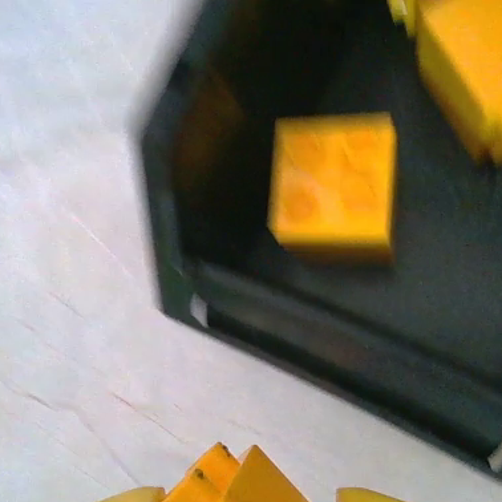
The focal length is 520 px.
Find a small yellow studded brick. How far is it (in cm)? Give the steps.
Location: (335, 161)
Edge pixels: (272, 181), (393, 187)
Apparent size = sqrt((393 - 272)^2 + (187 - 181)^2) = 121 px
True size ≈ 3.3 cm
Distance = focal length * true size / apparent size = 520 * 3.3 / 121 = 14.2 cm
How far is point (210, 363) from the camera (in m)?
0.192
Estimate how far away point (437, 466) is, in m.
0.164
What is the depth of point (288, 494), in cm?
9.9
